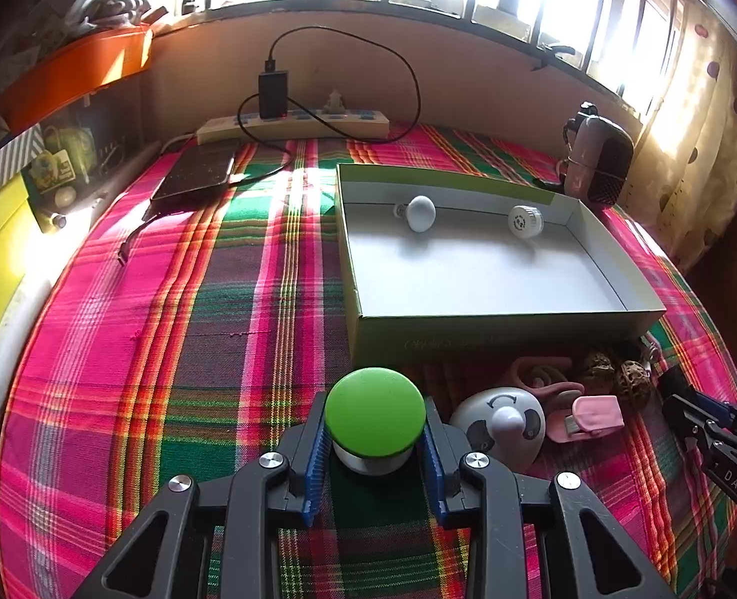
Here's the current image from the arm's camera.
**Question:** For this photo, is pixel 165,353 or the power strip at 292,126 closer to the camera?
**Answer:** pixel 165,353

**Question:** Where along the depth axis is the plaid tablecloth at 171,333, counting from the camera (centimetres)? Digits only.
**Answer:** 14.1

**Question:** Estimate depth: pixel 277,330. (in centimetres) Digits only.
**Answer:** 15.1

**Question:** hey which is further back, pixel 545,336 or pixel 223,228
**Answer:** pixel 223,228

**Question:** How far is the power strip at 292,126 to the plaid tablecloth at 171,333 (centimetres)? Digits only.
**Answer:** 31.1

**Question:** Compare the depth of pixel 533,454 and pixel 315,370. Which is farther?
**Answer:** pixel 315,370

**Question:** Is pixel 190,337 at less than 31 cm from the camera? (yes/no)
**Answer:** yes

